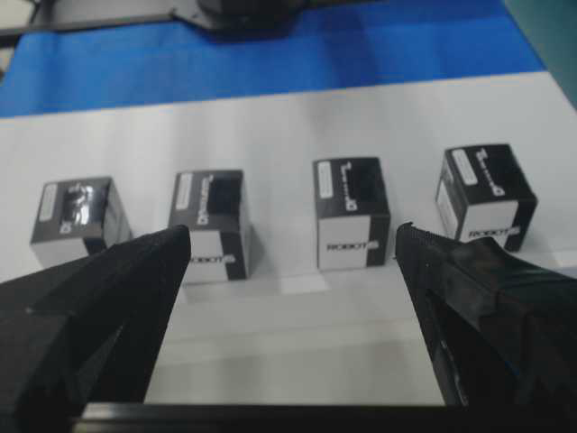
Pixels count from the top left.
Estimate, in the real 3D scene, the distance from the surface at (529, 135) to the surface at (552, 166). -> Best guess: 1.6 inches.
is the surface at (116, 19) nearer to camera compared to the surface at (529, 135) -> No.
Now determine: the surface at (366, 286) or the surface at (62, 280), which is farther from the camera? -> Probably the surface at (366, 286).
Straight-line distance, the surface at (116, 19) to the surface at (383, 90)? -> Looks like 18.2 inches.
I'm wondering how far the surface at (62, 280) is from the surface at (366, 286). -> roughly 12.8 inches
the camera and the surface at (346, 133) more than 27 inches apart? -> No.
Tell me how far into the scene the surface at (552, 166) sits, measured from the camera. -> Roughly 18.9 inches from the viewpoint.
